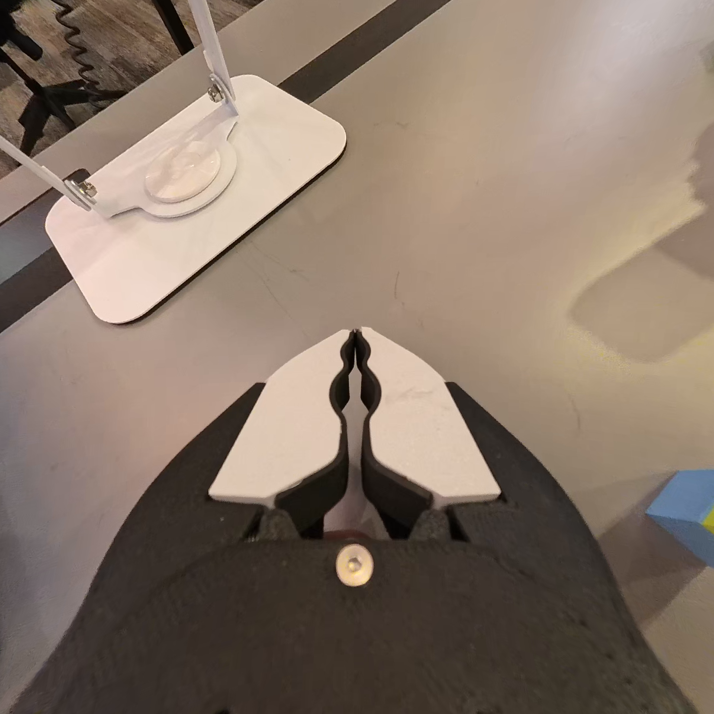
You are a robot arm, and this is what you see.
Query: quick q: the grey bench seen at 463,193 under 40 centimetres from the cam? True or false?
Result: True.
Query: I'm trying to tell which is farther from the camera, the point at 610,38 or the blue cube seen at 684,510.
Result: The point at 610,38, I'd say.
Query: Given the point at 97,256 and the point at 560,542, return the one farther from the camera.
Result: The point at 97,256, by depth.
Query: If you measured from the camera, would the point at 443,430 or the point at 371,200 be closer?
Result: The point at 443,430 is closest.
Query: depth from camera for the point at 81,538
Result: It's roughly 15.9 centimetres from the lens.
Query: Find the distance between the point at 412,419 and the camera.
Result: It's roughly 8.1 centimetres from the lens.
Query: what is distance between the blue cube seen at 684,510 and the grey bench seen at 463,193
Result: Around 19.2 centimetres.
